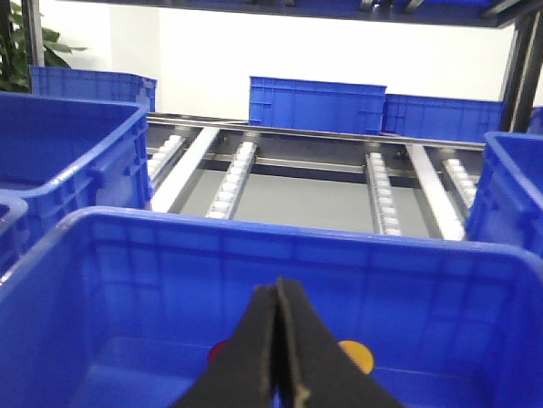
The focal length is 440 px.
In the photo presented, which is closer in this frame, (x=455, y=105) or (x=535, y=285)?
(x=535, y=285)

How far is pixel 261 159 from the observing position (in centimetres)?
102.3

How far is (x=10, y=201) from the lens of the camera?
1.397 feet

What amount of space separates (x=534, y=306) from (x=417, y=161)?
22.81 inches

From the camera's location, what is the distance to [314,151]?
100.7 cm

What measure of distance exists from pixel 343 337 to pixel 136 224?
9.03 inches

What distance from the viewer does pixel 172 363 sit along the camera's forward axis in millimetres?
461

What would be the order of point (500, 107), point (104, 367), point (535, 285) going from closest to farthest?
point (535, 285) < point (104, 367) < point (500, 107)

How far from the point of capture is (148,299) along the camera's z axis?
0.457m

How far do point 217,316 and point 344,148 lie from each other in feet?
2.066

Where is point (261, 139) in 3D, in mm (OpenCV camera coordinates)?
(-22, -146, 1005)

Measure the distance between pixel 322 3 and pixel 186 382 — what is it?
1527 millimetres

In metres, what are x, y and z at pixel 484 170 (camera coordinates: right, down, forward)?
(0.302, -0.048, 0.634)

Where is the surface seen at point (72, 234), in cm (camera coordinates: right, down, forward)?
(-17.7, 2.7, 40.2)

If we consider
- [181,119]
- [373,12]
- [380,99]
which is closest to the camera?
[181,119]

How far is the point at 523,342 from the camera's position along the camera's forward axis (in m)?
0.375

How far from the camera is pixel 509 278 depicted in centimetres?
39.1

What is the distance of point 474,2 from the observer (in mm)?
1529

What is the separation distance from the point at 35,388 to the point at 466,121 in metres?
1.492

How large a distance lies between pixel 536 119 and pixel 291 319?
5.665ft

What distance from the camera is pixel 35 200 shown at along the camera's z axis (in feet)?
1.450

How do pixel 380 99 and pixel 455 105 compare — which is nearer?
pixel 380 99

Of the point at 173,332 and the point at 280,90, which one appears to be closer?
the point at 173,332
